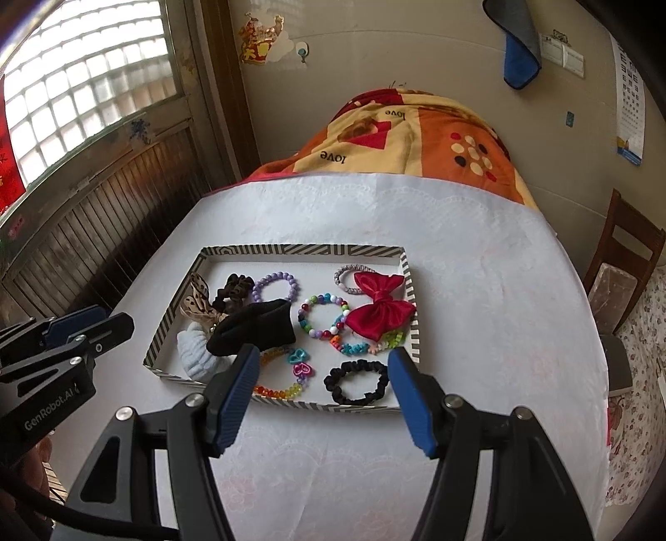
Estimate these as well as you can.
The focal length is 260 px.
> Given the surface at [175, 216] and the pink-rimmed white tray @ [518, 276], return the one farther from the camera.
no pink-rimmed white tray in view
> Say the depth of the striped-rim white tray @ [292, 250]. Roughly is fine.
39 cm
> At which pixel can you see a black scrunchie, and how far away, in centimeters?
[356, 381], 27 cm
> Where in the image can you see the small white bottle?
no small white bottle visible
> Find a red bow. Give the pixel, then the depth in centimeters.
[381, 310], 30 cm
